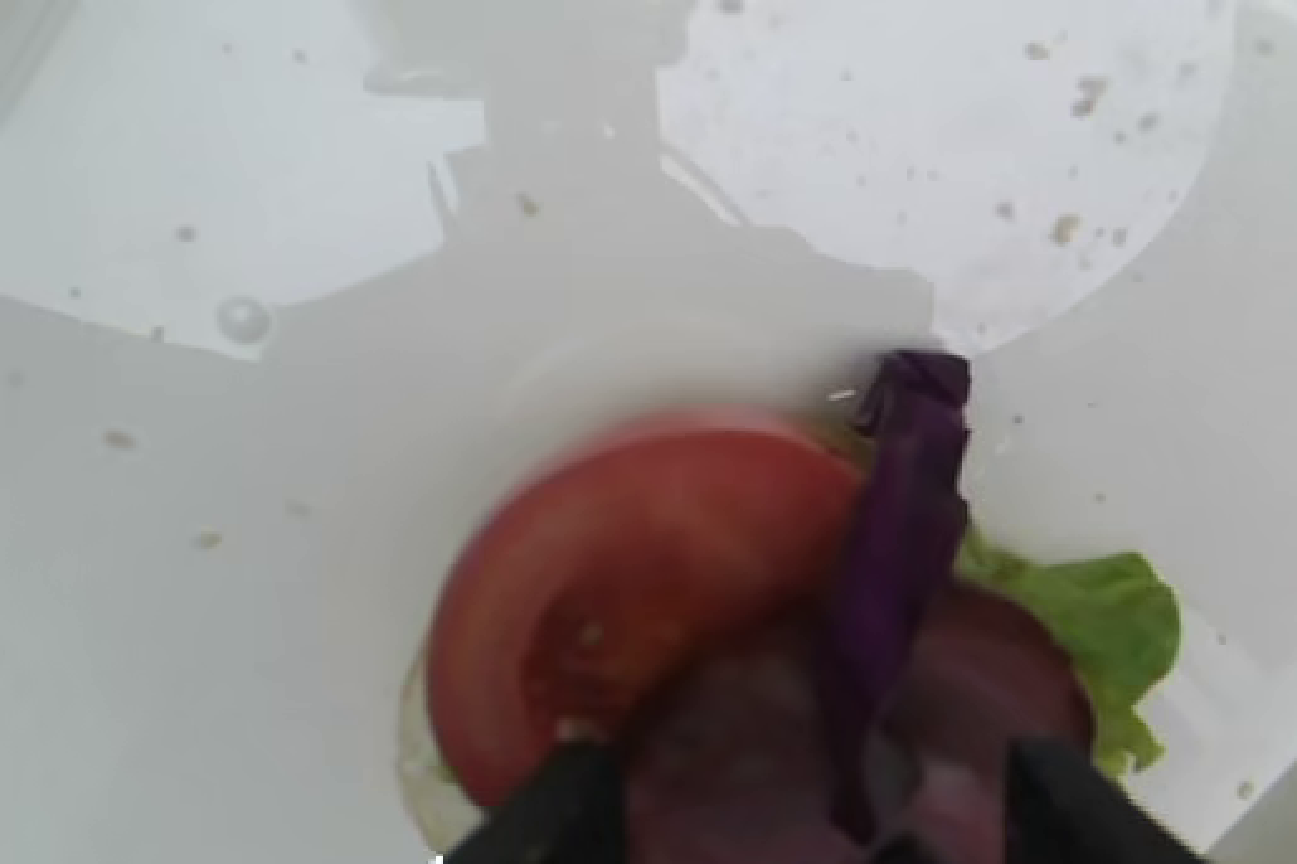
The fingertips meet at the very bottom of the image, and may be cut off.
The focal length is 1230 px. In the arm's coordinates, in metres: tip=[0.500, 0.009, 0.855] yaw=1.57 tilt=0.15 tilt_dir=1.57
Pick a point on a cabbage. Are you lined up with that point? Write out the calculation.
Cabbage: pixel (882, 633)
Spot straight below the gripper: (785, 711)
Gap right in the image ≈ 0.011 m
Gap up in the image ≈ 0.011 m
Image right, in the arm's axes = (cos(yaw), sin(yaw)) = (cos(1.57), sin(1.57)) = (0.001, 1.000)
Image up, in the arm's axes = (-sin(yaw), cos(yaw)) = (-1.000, 0.001)
Move = gap right × image right + gap up × image up = 0.011 × (0.001, 1.000) + 0.011 × (-1.000, 0.001) = (-0.011, 0.011) m
Target = tip + move = (0.500, 0.009) + (-0.011, 0.011) = (0.489, 0.020) m
Distance to move = √((-0.011)² + 0.011²) = 0.016 m
Lined up (within 0.02 m)? 0.016 < 0.02, so yes
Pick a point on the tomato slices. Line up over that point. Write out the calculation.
Tomato slices: pixel (618, 593)
Spot straight below the gripper: (785, 711)
Gap right in the image ≈ -0.019 m
Gap up in the image ≈ 0.014 m
Image right, in the arm's axes = (cos(yaw), sin(yaw)) = (cos(1.57), sin(1.57)) = (0.001, 1.000)
Image up, in the arm's axes = (-sin(yaw), cos(yaw)) = (-1.000, 0.001)
Move = gap right × image right + gap up × image up = -0.019 × (0.001, 1.000) + 0.014 × (-1.000, 0.001) = (-0.014, -0.019) m
Target = tip + move = (0.500, 0.009) + (-0.014, -0.019) = (0.486, -0.010) m
Distance to move = √((-0.014)² + (-0.019)²) = 0.024 m
Lined up before moving (within 0.02 m)? 0.024 ≥ 0.02, so no
